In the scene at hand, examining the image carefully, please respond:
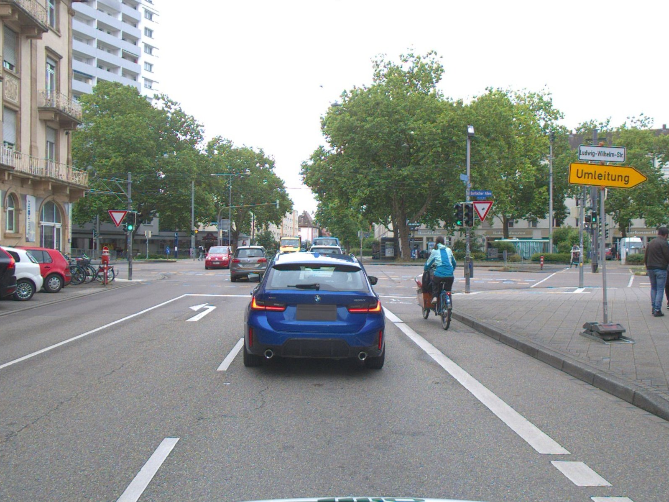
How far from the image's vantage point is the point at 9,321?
15402 mm

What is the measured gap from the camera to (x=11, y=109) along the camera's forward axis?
32.0 m

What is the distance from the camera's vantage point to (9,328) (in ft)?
45.8

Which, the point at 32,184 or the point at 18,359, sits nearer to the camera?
the point at 18,359

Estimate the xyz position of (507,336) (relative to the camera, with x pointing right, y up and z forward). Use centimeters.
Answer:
(303, -143, 1186)

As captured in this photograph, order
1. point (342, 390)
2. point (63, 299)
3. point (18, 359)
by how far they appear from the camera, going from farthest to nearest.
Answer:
point (63, 299)
point (18, 359)
point (342, 390)

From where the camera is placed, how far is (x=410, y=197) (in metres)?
77.7

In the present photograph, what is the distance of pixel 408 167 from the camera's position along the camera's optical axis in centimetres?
7848

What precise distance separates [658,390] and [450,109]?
59522mm

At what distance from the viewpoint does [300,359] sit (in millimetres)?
7966

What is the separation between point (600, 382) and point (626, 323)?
5071 mm

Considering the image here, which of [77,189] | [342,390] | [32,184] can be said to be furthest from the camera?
[77,189]

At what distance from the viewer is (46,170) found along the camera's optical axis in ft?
112

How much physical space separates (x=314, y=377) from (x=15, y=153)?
29.6 m

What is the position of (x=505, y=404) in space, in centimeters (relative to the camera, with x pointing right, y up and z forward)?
(172, -147, 679)

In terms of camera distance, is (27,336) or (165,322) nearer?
(27,336)

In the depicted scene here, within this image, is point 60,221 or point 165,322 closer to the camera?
point 165,322

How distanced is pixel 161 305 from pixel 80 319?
12.8ft

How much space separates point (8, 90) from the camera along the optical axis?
104 feet

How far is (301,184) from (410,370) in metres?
62.5

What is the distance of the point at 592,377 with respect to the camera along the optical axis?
826 cm

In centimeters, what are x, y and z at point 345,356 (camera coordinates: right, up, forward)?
(13, -114, 765)

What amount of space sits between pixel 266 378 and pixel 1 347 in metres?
5.57
